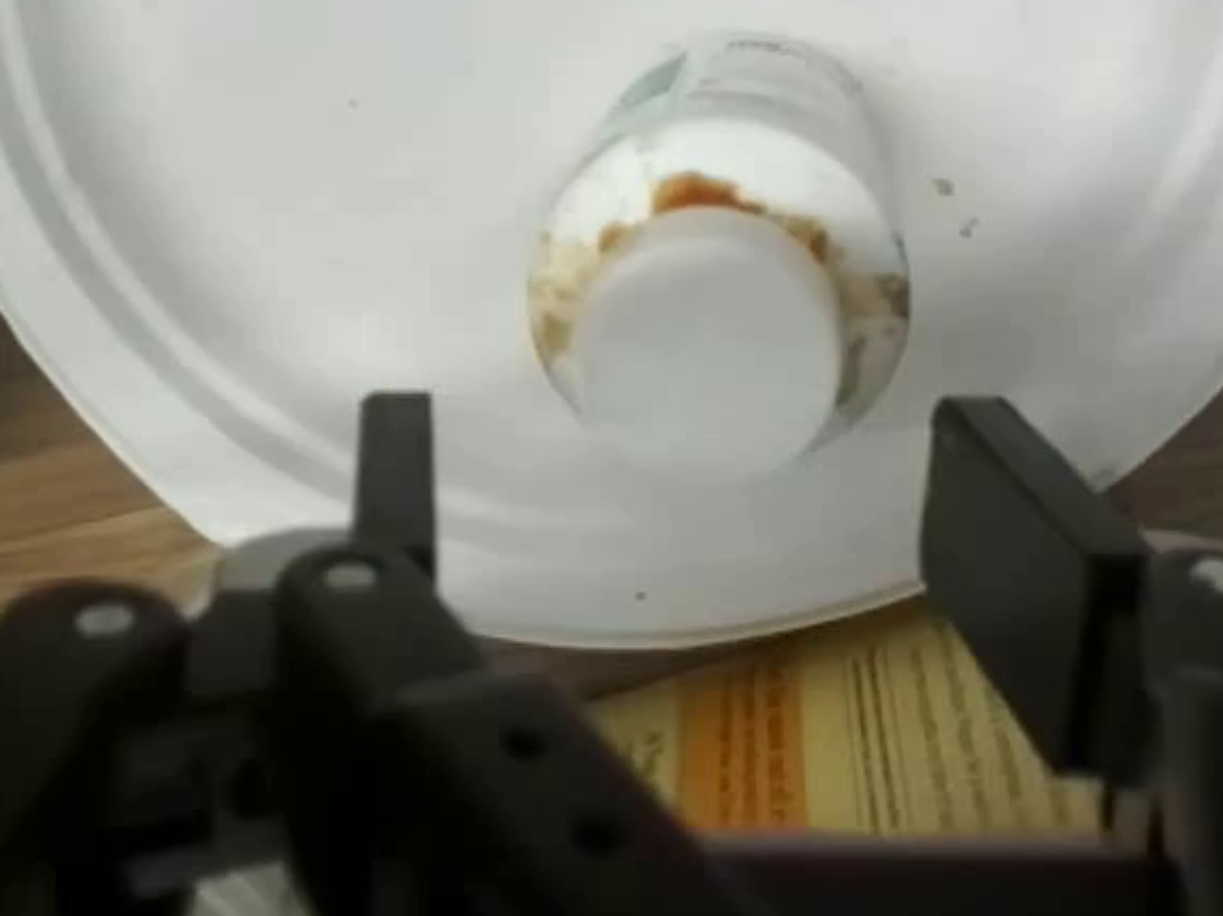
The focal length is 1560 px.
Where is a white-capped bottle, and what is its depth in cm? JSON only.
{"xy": [723, 256], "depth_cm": 15.6}
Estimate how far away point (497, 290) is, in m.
0.255
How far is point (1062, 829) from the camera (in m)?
0.187
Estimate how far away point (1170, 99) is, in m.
0.218
